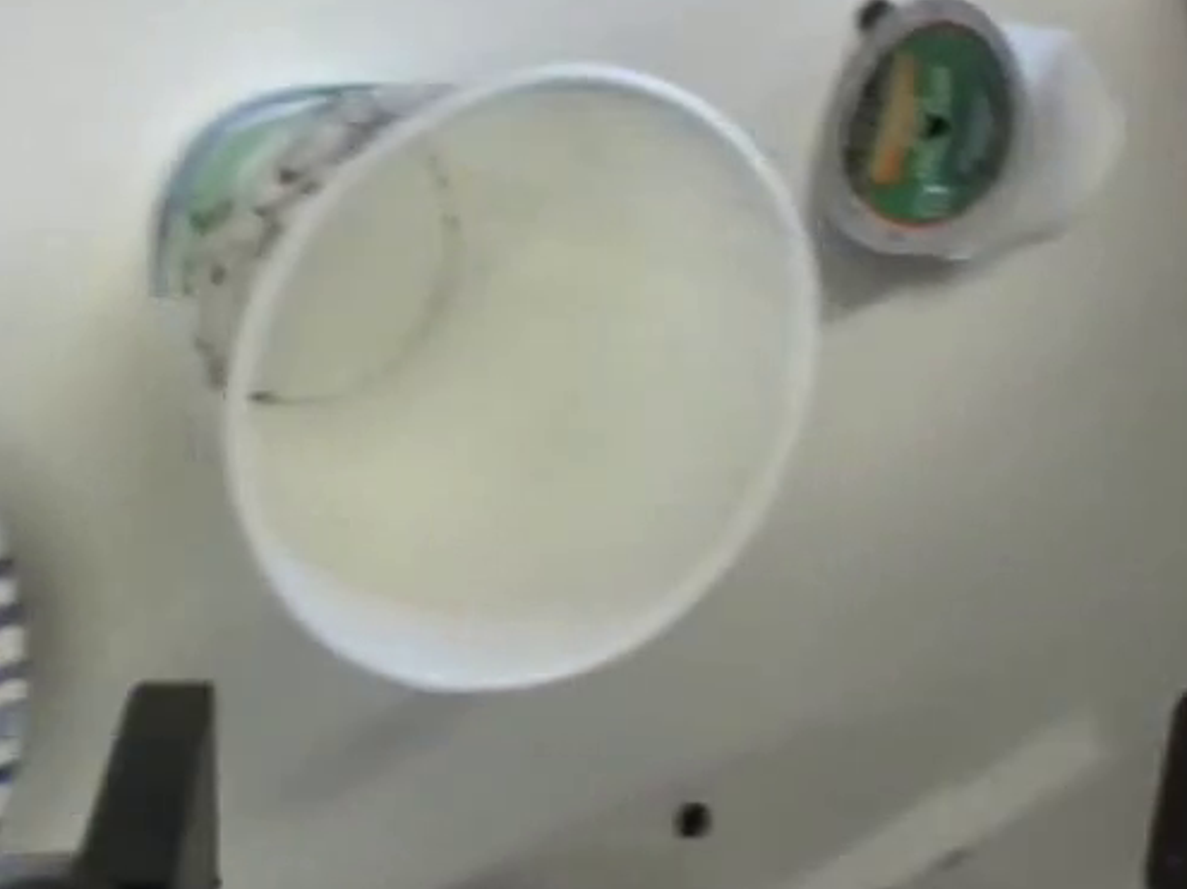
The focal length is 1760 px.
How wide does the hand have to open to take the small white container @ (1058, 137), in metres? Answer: Approximately 0.054 metres
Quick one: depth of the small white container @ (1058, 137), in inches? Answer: Approximately 13.4 inches
